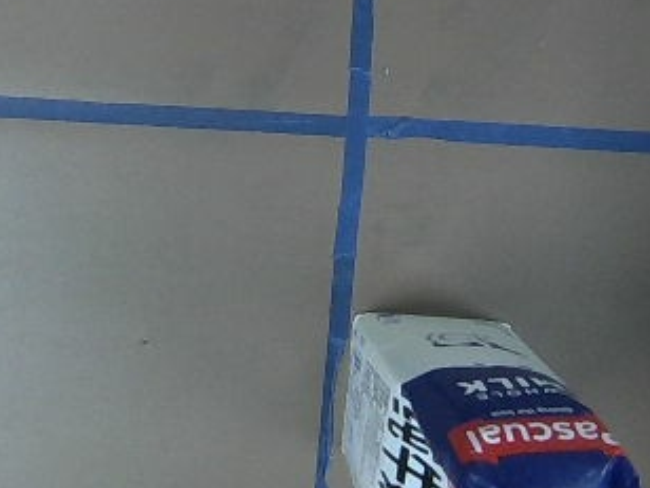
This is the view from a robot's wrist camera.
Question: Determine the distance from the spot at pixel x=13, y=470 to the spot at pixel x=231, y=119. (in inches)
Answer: 8.0

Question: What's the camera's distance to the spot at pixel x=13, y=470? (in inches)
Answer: 18.7

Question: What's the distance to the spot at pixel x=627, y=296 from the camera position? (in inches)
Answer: 19.1

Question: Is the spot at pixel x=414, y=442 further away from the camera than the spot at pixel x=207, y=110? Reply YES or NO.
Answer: NO.

